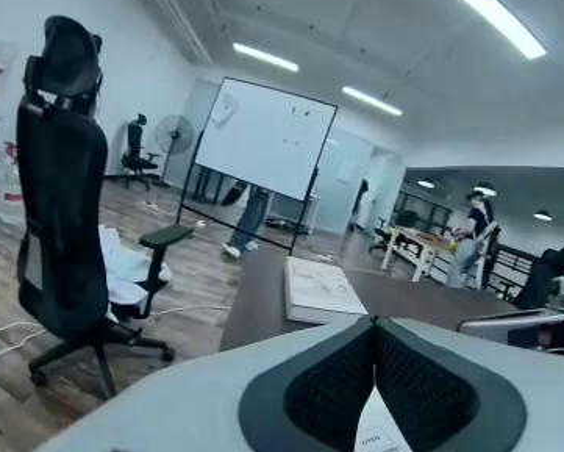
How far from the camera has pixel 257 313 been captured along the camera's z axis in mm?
475

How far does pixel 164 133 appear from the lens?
469.9 centimetres

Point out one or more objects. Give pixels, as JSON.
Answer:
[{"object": "pack", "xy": [377, 441]}]

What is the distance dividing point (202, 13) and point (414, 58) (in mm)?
4034

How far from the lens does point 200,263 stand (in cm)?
231.4

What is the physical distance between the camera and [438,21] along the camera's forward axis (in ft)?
6.50

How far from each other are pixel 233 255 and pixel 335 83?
4.04m

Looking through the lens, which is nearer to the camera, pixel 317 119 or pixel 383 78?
pixel 317 119

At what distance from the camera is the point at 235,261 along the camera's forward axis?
257.5 centimetres

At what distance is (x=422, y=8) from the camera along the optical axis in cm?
193.6

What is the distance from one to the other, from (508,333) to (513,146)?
3.79m

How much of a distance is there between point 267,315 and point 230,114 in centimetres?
213.3

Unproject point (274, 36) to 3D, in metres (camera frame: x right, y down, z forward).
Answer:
(-0.402, -3.649, 3.964)

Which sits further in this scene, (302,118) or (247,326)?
(302,118)

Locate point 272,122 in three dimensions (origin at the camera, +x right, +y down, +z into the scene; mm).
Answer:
(-118, -909, 2049)

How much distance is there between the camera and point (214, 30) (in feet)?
14.16

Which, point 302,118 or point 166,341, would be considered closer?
point 166,341

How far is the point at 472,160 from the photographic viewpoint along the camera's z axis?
2972mm
